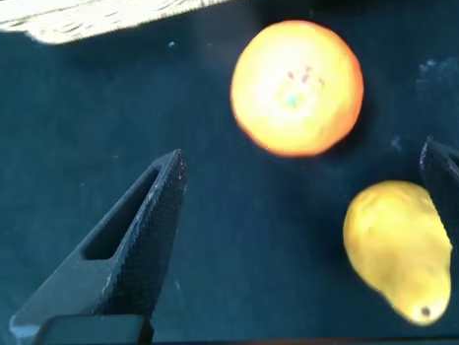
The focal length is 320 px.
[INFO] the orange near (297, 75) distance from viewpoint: 14.7 cm.
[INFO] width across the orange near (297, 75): 6.6 cm.
